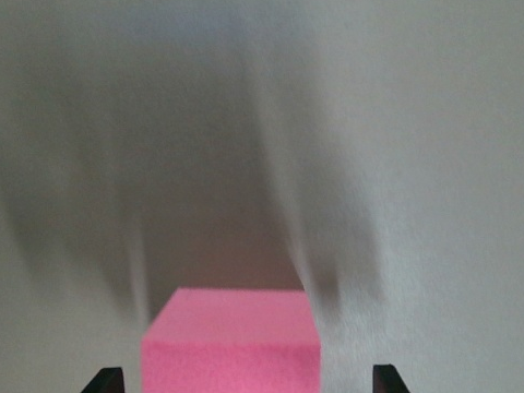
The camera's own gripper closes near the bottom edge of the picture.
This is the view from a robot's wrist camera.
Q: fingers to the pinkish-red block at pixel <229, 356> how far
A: approx 3.2 centimetres
